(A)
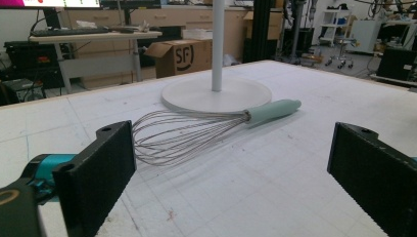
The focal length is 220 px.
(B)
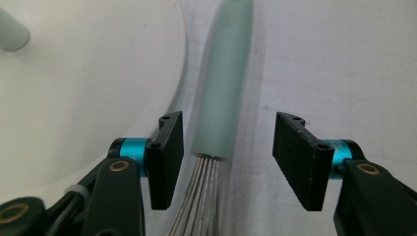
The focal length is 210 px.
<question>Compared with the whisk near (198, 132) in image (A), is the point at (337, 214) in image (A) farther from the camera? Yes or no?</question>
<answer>No.</answer>
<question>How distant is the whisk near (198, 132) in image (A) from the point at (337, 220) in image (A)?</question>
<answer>18.7 cm.</answer>
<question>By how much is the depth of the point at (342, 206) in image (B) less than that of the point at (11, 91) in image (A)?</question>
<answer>133.6 cm.</answer>
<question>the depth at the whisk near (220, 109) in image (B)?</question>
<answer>11.9 cm.</answer>
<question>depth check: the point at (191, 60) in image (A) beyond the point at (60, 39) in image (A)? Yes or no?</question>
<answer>Yes.</answer>
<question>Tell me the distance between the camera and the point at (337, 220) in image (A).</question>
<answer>18.0 cm.</answer>
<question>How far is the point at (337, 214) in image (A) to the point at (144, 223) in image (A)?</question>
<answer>15.9 cm.</answer>
